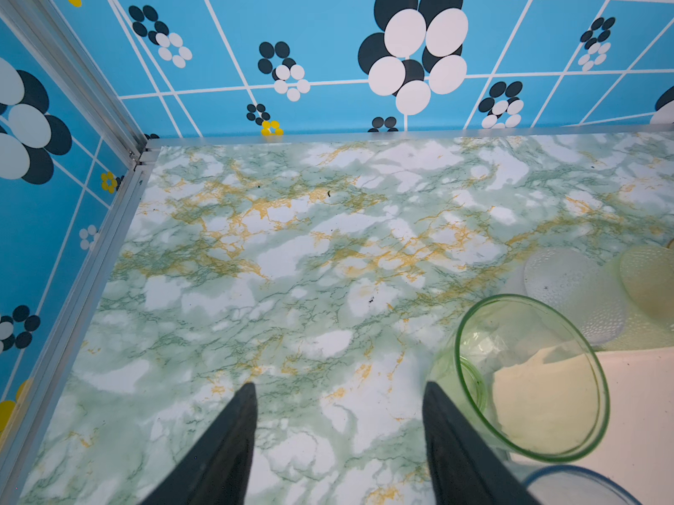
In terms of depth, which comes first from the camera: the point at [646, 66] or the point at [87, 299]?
The point at [87, 299]
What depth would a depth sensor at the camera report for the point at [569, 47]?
Approx. 39.6 centimeters
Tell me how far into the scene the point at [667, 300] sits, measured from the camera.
Approx. 23.5 centimeters
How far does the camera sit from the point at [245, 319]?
Approx. 32.3 centimeters
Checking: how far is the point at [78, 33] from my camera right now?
Approx. 34.1 centimeters
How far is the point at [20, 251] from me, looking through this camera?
Approx. 32.4 centimeters
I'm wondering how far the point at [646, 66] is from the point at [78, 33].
Approx. 81.0 centimeters
